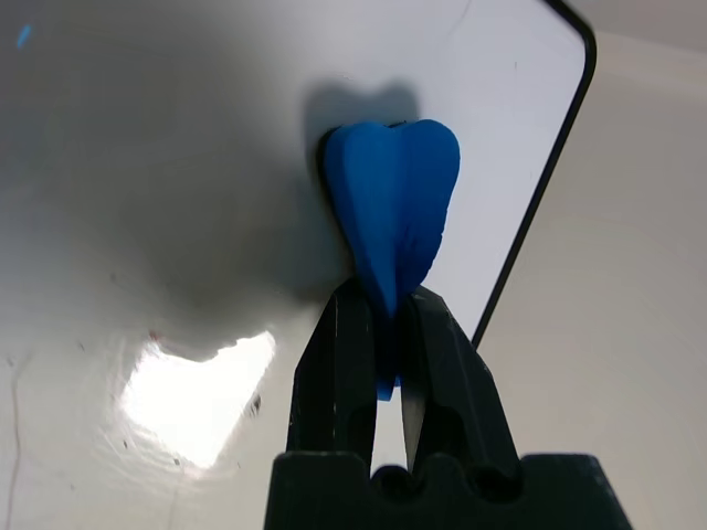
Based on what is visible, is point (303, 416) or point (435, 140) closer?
point (303, 416)

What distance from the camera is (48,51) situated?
7.3 centimetres

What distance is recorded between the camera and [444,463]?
2.43 inches

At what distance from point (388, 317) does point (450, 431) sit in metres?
0.036

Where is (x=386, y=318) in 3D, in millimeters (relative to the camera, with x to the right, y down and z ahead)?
(10, 13, 108)

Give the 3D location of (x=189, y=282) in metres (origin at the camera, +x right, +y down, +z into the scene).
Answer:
(-0.039, 0.004, 0.106)

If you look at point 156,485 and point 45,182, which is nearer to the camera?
point 45,182

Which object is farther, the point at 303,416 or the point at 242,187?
the point at 242,187

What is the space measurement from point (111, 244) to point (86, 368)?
0.098 ft

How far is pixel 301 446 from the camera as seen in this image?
7.2 centimetres

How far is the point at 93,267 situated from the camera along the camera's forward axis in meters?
0.091

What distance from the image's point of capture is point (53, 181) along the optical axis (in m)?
0.082

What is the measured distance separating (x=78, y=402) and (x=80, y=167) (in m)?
0.054

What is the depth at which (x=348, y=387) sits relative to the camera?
0.265ft

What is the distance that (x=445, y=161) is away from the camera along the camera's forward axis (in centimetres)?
11.0

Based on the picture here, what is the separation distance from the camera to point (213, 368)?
12.0 centimetres

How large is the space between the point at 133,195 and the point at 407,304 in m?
0.066

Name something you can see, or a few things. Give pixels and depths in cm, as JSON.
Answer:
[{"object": "eraser", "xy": [392, 199], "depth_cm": 10.6}]
